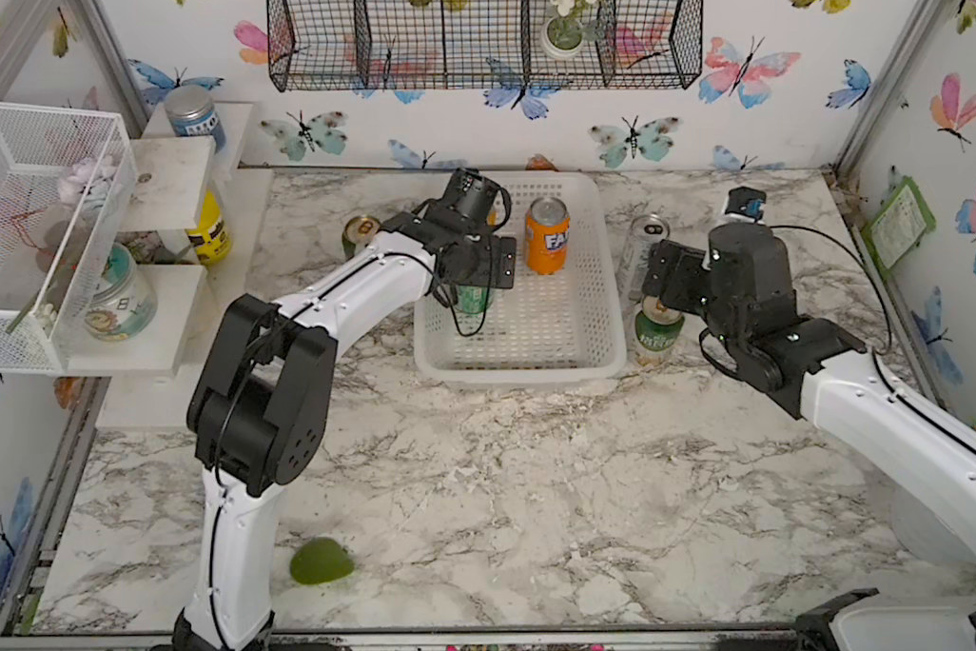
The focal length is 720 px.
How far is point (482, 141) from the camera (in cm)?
120.9
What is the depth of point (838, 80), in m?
1.129
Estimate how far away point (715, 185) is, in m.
1.222
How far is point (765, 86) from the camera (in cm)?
113.2
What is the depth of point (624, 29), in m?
1.030
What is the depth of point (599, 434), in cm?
93.7
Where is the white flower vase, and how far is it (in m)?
(578, 0), 0.909 m
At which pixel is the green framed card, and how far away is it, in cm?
(906, 217), 110.3 cm
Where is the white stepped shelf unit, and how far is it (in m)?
(226, 169), 1.021 m
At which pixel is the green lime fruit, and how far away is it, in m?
(327, 556), 0.821 m
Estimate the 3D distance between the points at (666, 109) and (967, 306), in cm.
51.6
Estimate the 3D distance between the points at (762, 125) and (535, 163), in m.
0.377
